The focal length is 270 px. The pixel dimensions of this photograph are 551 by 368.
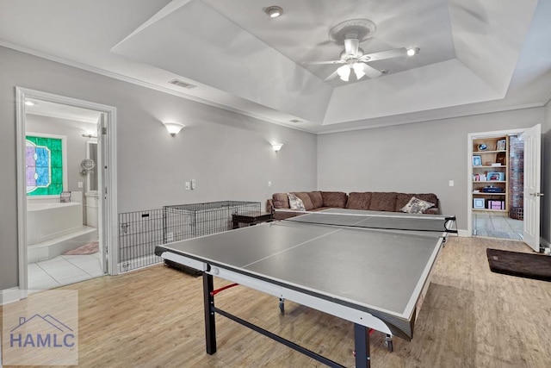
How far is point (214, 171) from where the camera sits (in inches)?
182

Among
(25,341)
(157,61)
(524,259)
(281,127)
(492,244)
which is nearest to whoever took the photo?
(25,341)

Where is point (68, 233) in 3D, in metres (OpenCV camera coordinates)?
(-3.98, 0.96, 5.10)

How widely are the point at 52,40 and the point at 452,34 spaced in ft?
15.0

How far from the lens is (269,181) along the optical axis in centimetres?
580

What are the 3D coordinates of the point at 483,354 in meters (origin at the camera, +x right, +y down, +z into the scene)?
(1.45, 1.19, 1.85)

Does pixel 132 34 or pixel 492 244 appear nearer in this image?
pixel 132 34

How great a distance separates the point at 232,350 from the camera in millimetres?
1930

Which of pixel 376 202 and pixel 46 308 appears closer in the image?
pixel 46 308

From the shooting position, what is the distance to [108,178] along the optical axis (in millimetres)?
3328

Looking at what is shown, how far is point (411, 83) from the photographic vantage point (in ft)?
15.9

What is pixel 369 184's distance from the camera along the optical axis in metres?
6.68

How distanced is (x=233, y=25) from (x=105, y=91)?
1777 mm

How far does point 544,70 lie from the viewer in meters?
3.16

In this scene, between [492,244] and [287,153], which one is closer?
[492,244]

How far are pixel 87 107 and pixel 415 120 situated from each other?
6060 millimetres

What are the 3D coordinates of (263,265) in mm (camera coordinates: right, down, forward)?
(-60, 415, 1360)

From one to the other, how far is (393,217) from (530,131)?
136 inches

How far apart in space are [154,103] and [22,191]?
1.83 metres

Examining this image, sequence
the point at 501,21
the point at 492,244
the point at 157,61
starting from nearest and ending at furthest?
the point at 501,21 → the point at 157,61 → the point at 492,244

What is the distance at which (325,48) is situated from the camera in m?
3.84

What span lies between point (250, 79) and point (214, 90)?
563 mm

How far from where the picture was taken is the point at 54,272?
137 inches
